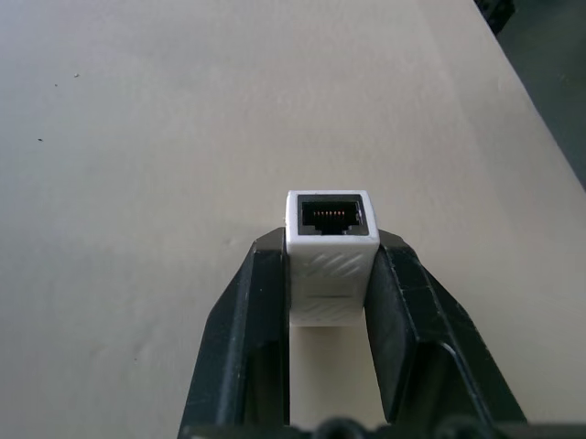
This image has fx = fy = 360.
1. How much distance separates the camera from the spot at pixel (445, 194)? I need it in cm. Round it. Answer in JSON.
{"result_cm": 14}
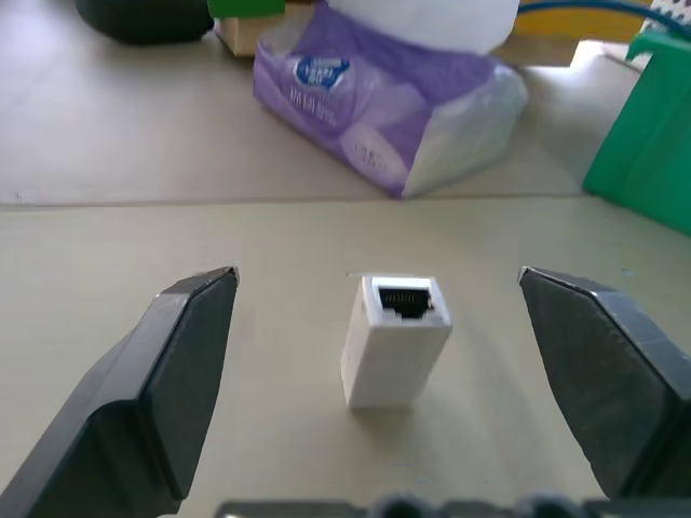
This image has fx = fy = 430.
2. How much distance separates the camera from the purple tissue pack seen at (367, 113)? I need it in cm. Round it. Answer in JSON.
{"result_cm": 20}
